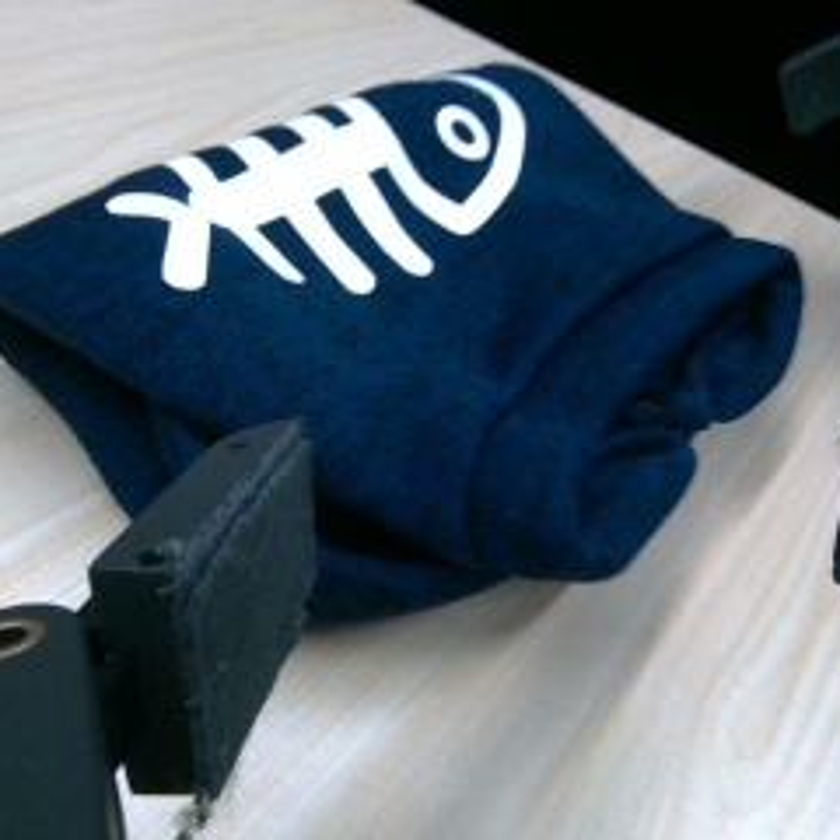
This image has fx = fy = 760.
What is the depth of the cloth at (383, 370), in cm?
22.2
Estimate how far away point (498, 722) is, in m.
0.168
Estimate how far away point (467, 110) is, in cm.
25.6
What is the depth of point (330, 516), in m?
0.161
